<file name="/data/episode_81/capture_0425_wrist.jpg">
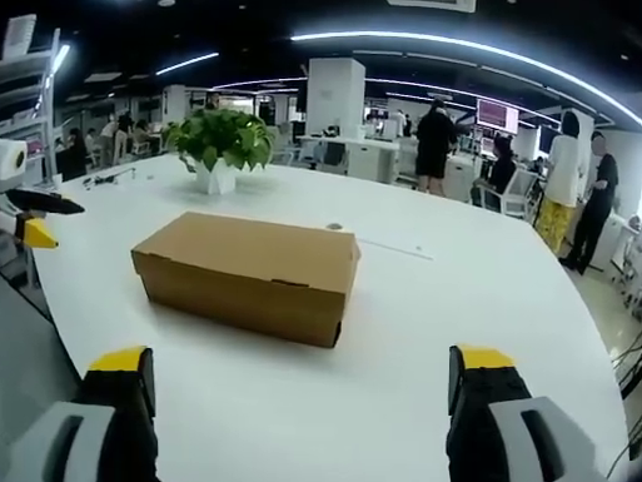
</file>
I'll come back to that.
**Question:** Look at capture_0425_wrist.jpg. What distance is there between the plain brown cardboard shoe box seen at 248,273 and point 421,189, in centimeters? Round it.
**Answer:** about 283 centimetres

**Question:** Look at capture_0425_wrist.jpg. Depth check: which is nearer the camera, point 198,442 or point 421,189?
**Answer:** point 198,442

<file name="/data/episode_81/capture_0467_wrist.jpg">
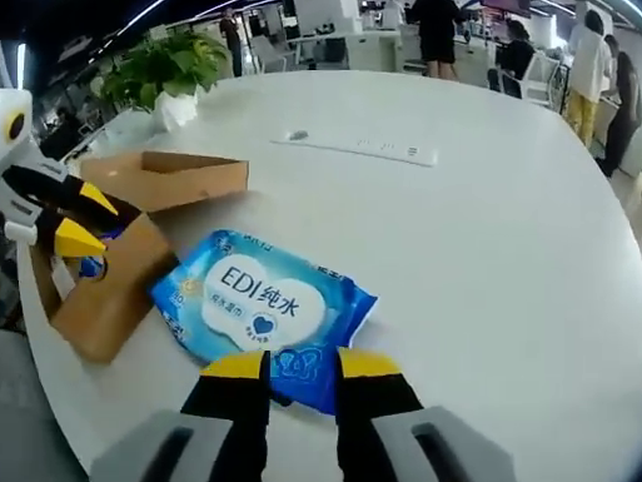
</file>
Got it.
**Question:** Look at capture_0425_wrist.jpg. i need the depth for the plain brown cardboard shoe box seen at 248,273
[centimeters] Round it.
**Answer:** about 28 centimetres

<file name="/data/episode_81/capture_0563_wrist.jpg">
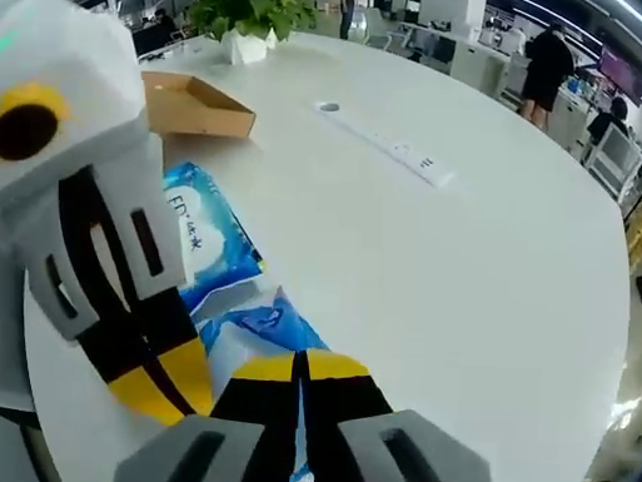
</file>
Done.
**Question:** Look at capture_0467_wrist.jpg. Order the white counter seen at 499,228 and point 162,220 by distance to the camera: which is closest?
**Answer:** the white counter seen at 499,228

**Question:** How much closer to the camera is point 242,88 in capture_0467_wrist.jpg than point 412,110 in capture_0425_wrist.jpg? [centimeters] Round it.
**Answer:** 459 centimetres

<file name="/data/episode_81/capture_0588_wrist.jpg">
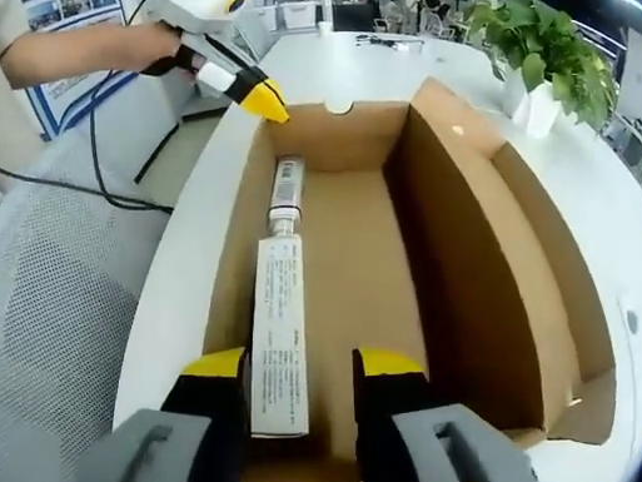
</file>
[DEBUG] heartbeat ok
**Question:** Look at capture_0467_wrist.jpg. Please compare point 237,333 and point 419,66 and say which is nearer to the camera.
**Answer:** point 237,333

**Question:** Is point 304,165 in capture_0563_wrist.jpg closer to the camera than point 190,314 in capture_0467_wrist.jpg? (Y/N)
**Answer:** N

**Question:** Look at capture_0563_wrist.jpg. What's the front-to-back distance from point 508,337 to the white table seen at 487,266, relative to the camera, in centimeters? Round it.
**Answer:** about 5 centimetres

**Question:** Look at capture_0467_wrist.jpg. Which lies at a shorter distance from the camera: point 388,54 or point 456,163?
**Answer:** point 456,163

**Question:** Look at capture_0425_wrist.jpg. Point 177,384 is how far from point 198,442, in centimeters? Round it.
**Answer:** about 8 centimetres

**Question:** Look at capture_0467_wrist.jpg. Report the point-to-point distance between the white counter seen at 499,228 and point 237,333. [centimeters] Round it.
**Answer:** about 30 centimetres

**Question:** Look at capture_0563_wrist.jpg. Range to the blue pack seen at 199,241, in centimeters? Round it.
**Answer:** about 21 centimetres

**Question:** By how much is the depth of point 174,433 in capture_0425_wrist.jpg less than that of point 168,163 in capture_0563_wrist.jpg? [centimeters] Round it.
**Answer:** 16 centimetres

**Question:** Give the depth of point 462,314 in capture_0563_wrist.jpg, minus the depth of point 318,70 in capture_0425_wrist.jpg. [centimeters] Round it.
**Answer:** -475 centimetres

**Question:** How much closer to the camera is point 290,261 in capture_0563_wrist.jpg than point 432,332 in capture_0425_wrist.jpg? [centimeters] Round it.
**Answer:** 9 centimetres

